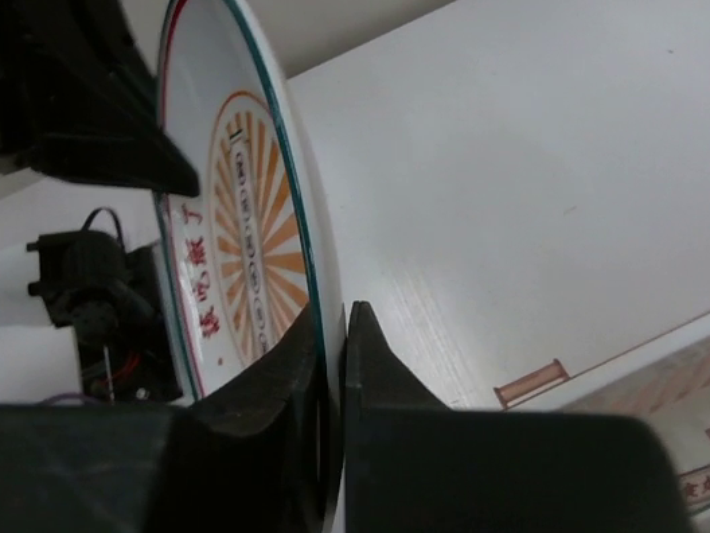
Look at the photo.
From the lens, the surface at (601,88) is about 590 millimetres away.
Taking depth into account, the surface at (292,456) and the surface at (601,88) are 640 millimetres apart.
Of the surface at (352,244) and the surface at (221,292), the one farther from the camera is the surface at (352,244).
